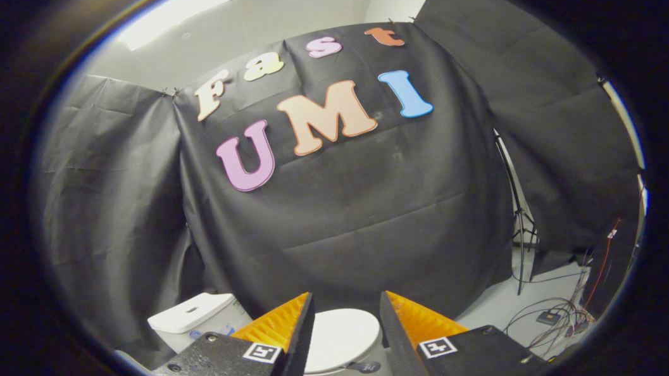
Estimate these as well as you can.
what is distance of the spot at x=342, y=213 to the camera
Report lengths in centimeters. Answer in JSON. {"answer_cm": 69.1}
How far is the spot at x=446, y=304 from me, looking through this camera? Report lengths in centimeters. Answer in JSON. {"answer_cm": 58.2}
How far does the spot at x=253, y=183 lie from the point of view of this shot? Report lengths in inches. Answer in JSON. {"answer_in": 30.0}
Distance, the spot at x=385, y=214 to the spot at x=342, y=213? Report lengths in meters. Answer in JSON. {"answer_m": 0.149}
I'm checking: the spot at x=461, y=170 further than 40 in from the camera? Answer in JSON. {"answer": false}
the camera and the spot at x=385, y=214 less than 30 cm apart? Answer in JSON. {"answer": false}
